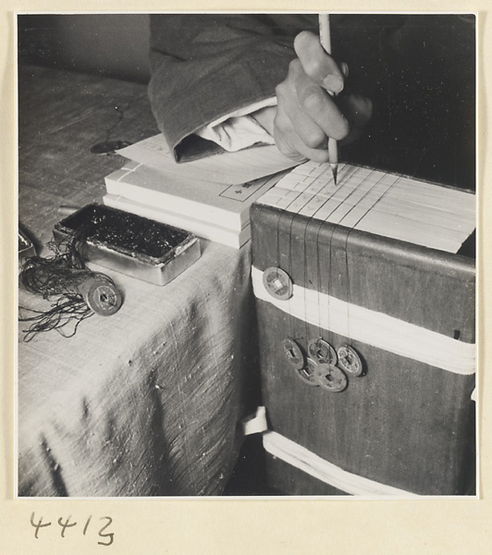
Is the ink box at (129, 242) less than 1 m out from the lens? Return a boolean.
true
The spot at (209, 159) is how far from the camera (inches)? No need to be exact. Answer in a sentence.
The distance from the camera to the spot at (209, 159) is 28 in.
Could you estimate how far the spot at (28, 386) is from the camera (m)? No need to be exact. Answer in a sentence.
From where the picture was taken, the spot at (28, 386) is about 0.57 m away.
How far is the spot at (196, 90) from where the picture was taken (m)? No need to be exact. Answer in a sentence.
The camera sees the spot at (196, 90) at a depth of 0.71 m.
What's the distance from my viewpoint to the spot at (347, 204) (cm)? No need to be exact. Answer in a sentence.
From the lens, the spot at (347, 204) is about 64 cm away.
